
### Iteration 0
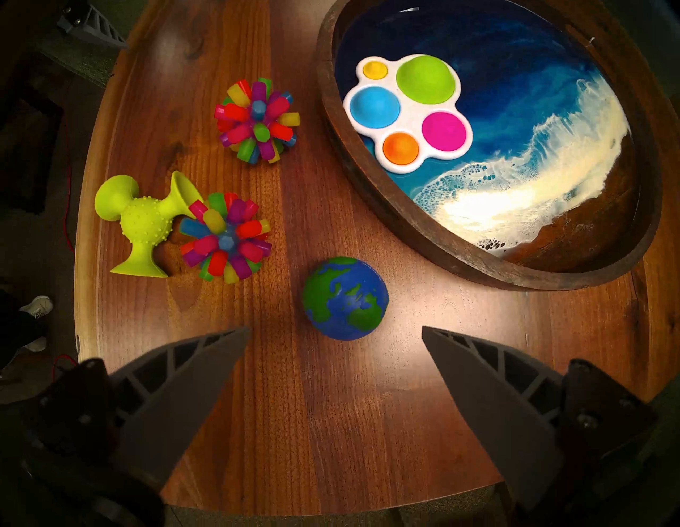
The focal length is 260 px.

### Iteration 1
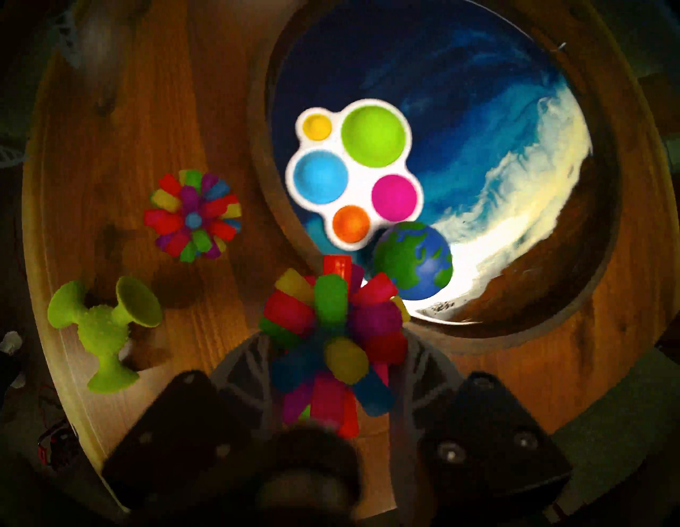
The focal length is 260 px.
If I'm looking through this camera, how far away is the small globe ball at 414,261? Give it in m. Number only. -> 0.176
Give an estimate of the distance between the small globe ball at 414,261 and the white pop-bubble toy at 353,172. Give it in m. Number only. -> 0.104
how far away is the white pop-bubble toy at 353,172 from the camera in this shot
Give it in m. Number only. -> 0.230
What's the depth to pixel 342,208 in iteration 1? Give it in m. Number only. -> 0.229
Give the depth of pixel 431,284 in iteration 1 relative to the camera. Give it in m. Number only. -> 0.179
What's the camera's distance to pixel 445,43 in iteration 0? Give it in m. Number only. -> 0.251
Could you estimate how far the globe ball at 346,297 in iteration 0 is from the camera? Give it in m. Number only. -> 0.172
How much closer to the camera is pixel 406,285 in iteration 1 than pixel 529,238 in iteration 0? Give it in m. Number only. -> 0.041
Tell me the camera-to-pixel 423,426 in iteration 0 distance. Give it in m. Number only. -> 0.219
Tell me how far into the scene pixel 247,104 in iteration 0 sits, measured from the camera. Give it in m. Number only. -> 0.202
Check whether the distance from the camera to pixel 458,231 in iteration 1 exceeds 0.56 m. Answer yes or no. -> No
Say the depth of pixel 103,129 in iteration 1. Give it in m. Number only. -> 0.222
